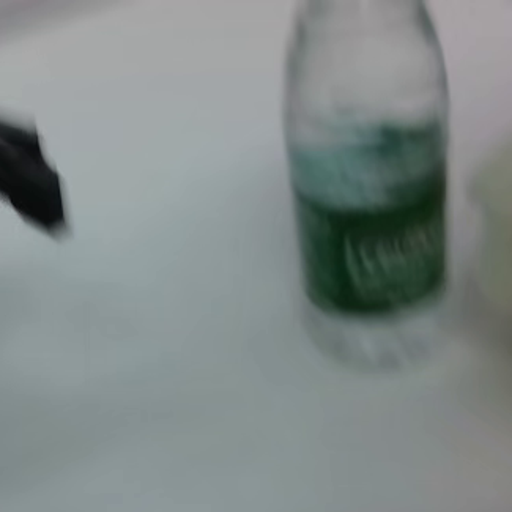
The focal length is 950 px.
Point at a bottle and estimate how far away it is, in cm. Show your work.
Pixel: (366, 106)
Edges: (292, 184), (446, 184)
Apparent size = 446 - 292 = 154 px
Physical size: about 5.7 cm
Distance from the camera = focal length * physical size / apparent size = 950 * 5.7 / 154 = 35.2 cm
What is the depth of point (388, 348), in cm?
40.8
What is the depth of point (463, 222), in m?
0.493
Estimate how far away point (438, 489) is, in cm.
36.5
